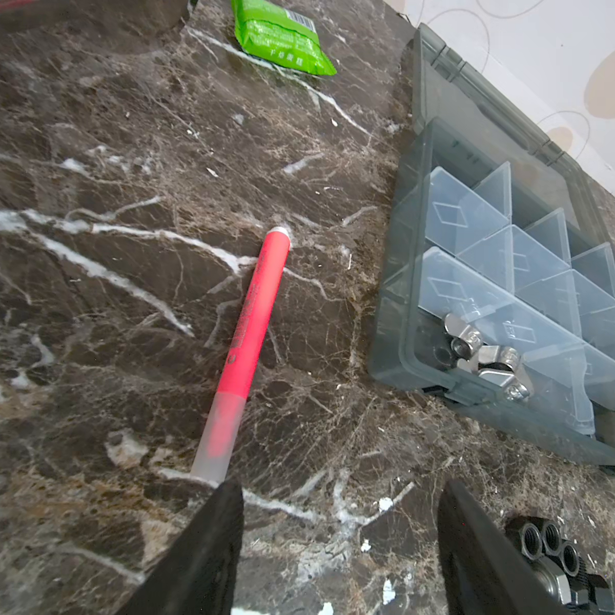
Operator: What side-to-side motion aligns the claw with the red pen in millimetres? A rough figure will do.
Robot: 46 mm left
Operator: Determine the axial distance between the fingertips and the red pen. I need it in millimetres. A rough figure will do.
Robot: 92 mm
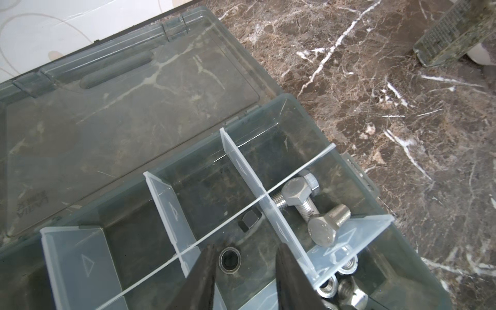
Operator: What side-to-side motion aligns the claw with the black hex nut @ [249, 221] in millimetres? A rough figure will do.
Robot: 4 mm right
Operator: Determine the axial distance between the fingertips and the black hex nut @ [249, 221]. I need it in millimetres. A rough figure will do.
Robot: 55 mm
